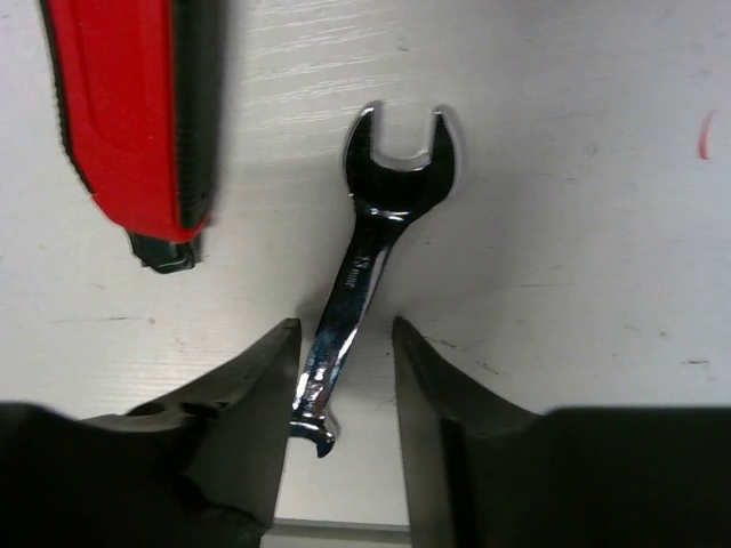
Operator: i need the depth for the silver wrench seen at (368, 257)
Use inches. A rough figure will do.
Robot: It's about 5 inches away.
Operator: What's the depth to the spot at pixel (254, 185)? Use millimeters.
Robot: The depth is 121 millimeters.
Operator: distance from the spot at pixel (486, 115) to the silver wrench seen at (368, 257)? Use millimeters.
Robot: The distance is about 48 millimeters.
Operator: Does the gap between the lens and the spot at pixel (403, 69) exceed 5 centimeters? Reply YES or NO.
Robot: YES
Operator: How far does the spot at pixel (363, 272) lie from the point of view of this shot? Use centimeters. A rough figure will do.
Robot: Approximately 13 centimeters.
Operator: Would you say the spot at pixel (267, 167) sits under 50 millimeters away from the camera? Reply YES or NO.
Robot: NO
